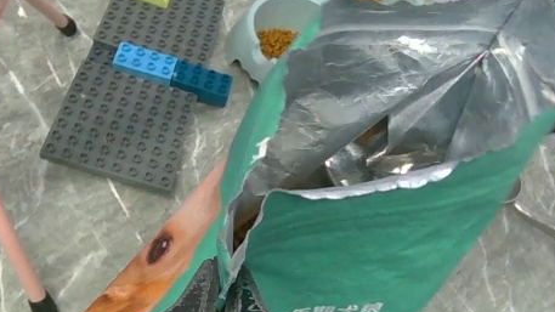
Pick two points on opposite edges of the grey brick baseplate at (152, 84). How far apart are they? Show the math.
Physical size: about 12.4 cm
Endpoints: (84, 62), (196, 99)
Size in pixels = sqrt((196 - 84)^2 + (99 - 62)^2) = 118 px
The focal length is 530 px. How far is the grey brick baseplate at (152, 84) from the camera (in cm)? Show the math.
Distance from the camera = focal length * physical size / size in pixels = 530 * 12.4 / 118 = 55.7 cm
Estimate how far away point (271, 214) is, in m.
0.139
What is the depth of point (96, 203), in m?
0.509
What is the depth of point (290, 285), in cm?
16.6
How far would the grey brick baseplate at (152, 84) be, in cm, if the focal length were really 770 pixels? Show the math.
Distance from the camera = focal length * physical size / size in pixels = 770 * 12.4 / 118 = 80.9 cm
